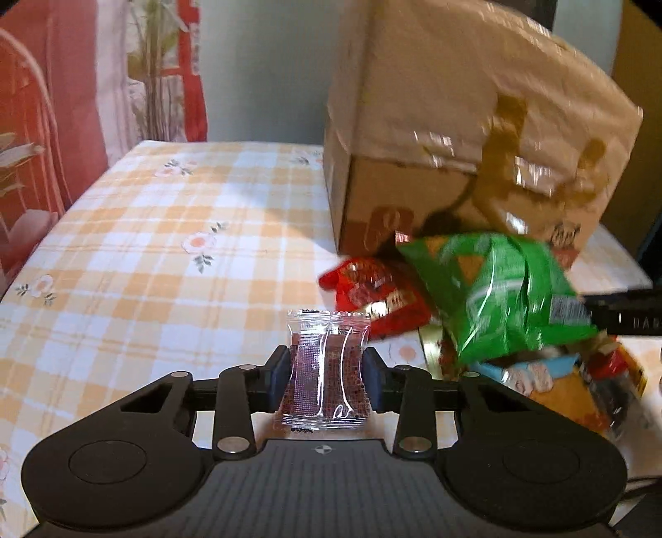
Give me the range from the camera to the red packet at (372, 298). About 217 mm.
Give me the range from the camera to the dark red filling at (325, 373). About 136 mm.
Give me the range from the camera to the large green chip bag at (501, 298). About 152 mm.
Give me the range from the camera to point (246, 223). About 283 mm.
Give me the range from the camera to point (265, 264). About 246 mm.
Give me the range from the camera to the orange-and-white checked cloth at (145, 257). About 237 mm.
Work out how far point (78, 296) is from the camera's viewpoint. About 196 mm.
